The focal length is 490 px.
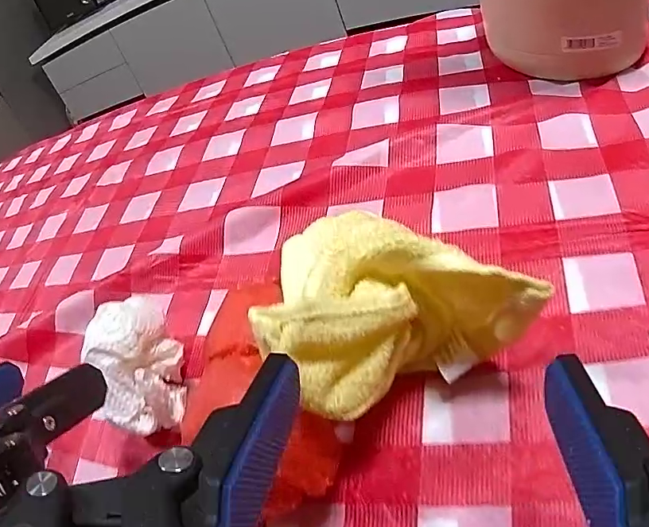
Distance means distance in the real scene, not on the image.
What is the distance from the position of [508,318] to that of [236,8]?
1.611 meters

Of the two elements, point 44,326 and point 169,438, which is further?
point 44,326

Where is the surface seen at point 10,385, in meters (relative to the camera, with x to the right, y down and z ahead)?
(-0.157, 0.060, 0.199)

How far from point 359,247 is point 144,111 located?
43.5 cm

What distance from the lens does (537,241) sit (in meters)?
0.218

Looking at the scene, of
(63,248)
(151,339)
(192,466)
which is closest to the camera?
(192,466)

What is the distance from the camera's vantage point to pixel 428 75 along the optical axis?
346 mm

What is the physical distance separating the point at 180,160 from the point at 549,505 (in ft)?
1.179

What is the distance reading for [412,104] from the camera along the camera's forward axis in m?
0.326

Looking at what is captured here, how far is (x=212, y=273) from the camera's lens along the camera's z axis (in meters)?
0.286

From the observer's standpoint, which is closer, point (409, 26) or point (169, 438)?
point (169, 438)

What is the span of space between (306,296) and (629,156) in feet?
0.656

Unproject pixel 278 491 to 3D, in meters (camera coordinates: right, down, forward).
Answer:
(-0.018, 0.076, 0.151)

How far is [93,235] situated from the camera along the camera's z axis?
14.72 inches

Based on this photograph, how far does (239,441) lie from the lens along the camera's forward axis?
90 mm

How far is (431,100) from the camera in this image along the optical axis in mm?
321

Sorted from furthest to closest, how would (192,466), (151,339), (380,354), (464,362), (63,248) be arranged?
(63,248)
(151,339)
(464,362)
(380,354)
(192,466)

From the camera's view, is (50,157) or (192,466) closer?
(192,466)

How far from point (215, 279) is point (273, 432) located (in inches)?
7.49

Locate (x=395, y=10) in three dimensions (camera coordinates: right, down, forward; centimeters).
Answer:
(19.9, -79.7, 138.7)

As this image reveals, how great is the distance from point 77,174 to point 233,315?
369mm

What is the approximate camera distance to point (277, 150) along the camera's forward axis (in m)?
0.347

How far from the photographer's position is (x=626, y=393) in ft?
0.518
